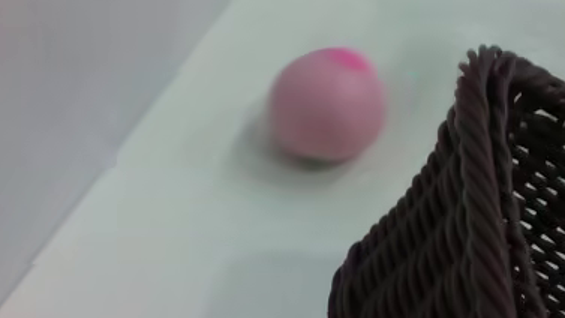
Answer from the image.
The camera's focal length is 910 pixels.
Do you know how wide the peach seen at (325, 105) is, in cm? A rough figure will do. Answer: Approx. 7 cm.
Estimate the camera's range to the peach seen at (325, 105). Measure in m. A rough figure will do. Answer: Approx. 0.48 m.
